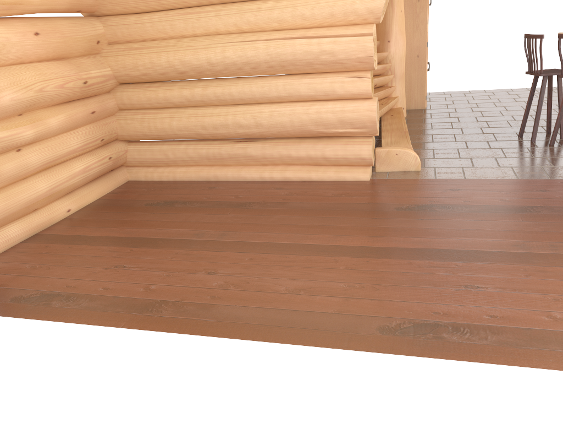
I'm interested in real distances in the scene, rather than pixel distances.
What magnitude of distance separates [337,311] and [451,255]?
1.11m

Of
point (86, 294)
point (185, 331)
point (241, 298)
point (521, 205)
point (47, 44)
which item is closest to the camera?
point (185, 331)

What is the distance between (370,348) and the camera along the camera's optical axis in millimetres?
2713

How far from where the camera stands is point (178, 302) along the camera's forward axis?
335 centimetres

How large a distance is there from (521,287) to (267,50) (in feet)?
11.2

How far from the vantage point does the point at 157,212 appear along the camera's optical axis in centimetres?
503

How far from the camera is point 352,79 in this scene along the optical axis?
513 centimetres

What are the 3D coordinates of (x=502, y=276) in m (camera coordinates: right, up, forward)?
(1.50, -0.44, 3.30)

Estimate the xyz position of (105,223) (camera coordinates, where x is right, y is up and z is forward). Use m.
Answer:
(-1.75, -0.12, 4.86)

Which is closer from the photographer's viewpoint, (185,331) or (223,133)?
(185,331)

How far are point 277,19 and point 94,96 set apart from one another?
7.55ft

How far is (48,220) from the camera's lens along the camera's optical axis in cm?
489

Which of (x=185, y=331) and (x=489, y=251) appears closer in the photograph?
(x=185, y=331)

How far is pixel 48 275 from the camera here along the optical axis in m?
3.89

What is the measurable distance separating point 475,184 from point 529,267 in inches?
70.3

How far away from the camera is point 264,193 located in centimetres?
532

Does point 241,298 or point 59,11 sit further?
point 59,11

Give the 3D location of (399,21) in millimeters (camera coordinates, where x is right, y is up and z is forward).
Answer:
(1905, 3068, 7875)

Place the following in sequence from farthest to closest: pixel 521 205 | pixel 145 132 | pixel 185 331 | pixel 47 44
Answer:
pixel 145 132 > pixel 47 44 > pixel 521 205 > pixel 185 331

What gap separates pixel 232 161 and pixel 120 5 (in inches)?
85.8

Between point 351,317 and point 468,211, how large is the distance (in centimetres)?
197

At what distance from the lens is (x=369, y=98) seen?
5200mm

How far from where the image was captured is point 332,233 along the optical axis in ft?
13.7
